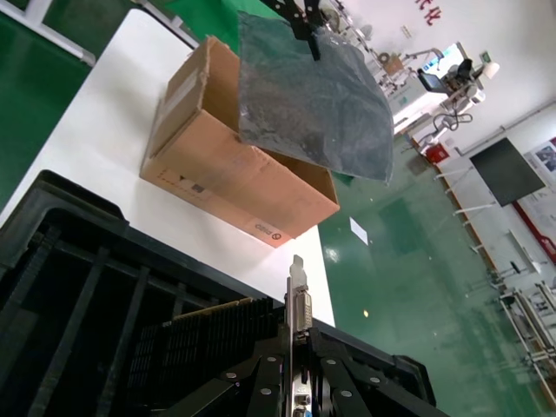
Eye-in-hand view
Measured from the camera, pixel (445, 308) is 12 feet away.
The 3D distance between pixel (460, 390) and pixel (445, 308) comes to 3 feet.
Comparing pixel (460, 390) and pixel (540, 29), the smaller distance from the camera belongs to pixel (460, 390).
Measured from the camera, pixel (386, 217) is 12 feet away.
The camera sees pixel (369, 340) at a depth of 7 feet.
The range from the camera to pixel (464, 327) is 13 feet.
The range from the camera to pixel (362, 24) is 20 feet.
